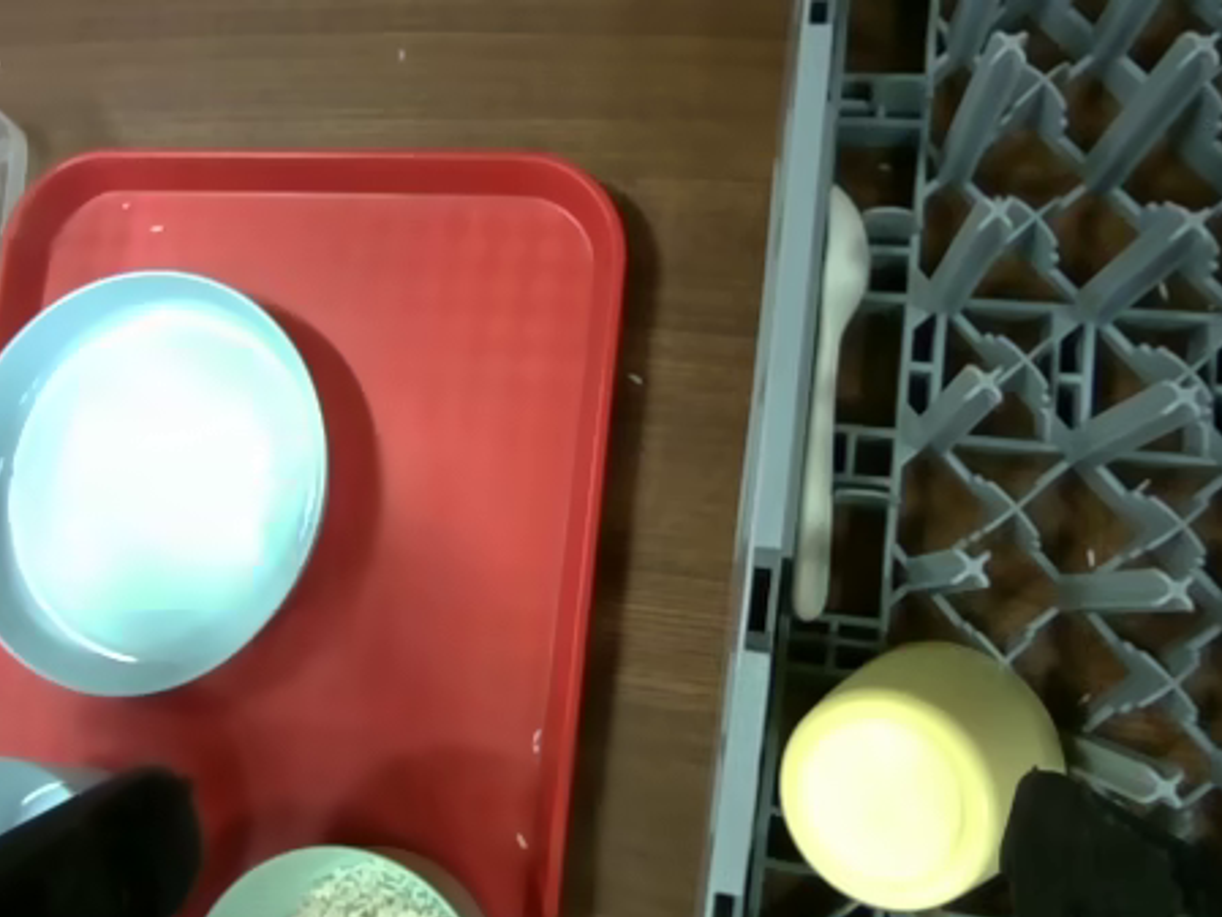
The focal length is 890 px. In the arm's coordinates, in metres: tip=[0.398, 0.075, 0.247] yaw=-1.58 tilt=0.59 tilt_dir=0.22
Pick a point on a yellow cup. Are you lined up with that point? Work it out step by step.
Yellow cup: pixel (918, 744)
Going straight down, the gripper lands at: (693, 675)
Error right in the picture ≈ 0.063 m
Error up in the picture ≈ -0.010 m
Picture right, in the arm's axes = (cos(yaw), sin(yaw)) = (cos(-1.58), sin(-1.58)) = (-0.009, -1.000)
Picture up, in the arm's axes = (-sin(yaw), cos(yaw)) = (1.000, -0.009)
Move = error right * picture right + error up * picture up = 0.063 * (-0.009, -1.000) + (-0.010) * (1.000, -0.009) = (-0.011, -0.063) m
New position = tip + move = (0.398, 0.075) + (-0.011, -0.063) = (0.387, 0.012) m
Distance to move = sqrt((-0.011)^2 + (-0.063)^2) = 0.064 m
Lined up (within 0.02 m)? 0.064 >= 0.02, so no
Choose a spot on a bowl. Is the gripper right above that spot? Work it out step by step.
Bowl: pixel (140, 485)
Going straight down, the gripper lands at: (693, 675)
Error right in the picture ≈ -0.246 m
Error up in the picture ≈ 0.078 m
Picture right, in the arm's axes = (cos(yaw), sin(yaw)) = (cos(-1.58), sin(-1.58)) = (-0.009, -1.000)
Picture up, in the arm's axes = (-sin(yaw), cos(yaw)) = (1.000, -0.009)
Move = error right * picture right + error up * picture up = -0.246 * (-0.009, -1.000) + 0.078 * (1.000, -0.009) = (0.080, 0.245) m
New position = tip + move = (0.398, 0.075) + (0.080, 0.245) = (0.478, 0.320) m
Distance to move = sqrt(0.080^2 + 0.245^2) = 0.258 m
Lined up (within 0.02 m)? 0.258 >= 0.02, so no
